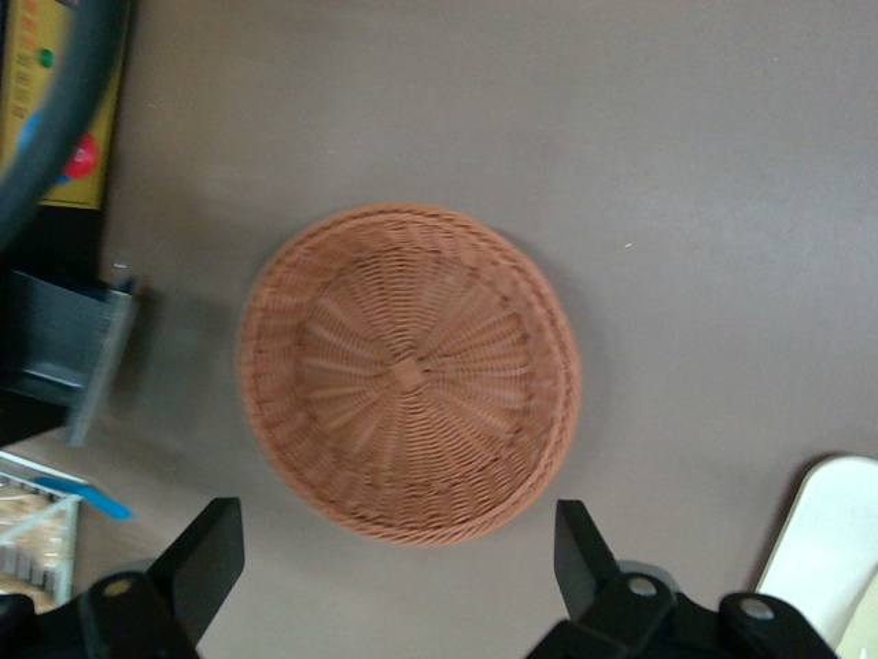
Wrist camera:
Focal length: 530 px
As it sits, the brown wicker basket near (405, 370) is 5.7 centimetres tall.
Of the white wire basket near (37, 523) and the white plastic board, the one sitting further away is the white wire basket.
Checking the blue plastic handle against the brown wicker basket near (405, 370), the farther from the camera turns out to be the blue plastic handle.
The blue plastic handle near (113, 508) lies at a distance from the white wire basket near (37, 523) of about 9.0 centimetres.
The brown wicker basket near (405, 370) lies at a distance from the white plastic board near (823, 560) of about 38.8 centimetres.
